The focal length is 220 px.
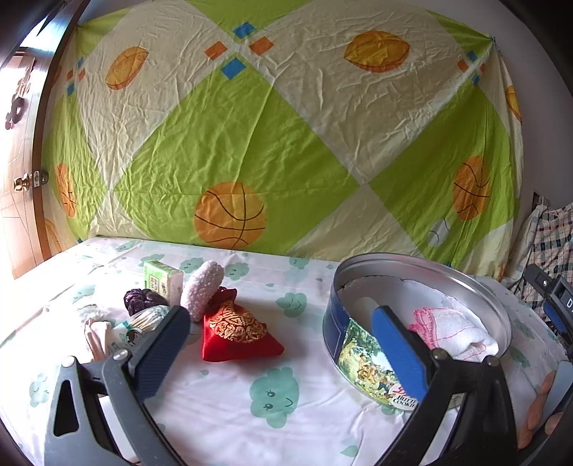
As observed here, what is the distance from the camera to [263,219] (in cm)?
42.0

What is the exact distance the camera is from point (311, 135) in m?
0.346

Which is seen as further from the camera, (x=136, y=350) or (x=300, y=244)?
(x=300, y=244)

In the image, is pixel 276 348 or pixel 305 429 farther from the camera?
pixel 276 348

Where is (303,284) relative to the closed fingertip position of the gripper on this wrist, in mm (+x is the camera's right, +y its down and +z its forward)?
(39, 32, 236)

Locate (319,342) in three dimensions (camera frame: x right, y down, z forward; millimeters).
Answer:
(46, 115, 237)

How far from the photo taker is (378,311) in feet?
0.341

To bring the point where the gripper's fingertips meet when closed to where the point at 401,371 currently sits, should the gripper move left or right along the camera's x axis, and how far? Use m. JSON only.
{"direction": "right", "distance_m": 0.051}

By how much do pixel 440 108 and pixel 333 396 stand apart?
525 millimetres

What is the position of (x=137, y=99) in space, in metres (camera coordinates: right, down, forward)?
(-0.313, -0.321, 0.323)

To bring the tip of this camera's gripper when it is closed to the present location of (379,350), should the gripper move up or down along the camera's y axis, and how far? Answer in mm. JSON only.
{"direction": "down", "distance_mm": 50}

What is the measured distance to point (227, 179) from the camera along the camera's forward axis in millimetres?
385

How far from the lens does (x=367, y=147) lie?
1.143 feet

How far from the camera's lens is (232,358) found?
0.603 feet

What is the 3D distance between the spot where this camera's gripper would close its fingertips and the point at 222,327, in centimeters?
10.2

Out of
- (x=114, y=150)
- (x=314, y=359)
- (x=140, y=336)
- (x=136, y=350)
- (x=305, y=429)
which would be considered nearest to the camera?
(x=136, y=350)

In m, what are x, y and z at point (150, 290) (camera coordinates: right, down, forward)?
(-0.184, 0.064, 0.269)

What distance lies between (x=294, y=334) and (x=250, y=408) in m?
0.113

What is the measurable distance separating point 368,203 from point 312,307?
0.777 ft

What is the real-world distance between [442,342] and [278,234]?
34.7 centimetres

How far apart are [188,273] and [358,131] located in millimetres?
399

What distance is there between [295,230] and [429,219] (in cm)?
30.3

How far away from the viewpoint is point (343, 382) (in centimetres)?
18.1

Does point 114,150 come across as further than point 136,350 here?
Yes

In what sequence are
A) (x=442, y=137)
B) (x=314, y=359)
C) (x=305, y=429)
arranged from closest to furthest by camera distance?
(x=305, y=429), (x=314, y=359), (x=442, y=137)

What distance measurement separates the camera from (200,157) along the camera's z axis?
37.0cm

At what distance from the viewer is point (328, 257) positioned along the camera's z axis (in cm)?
46.2
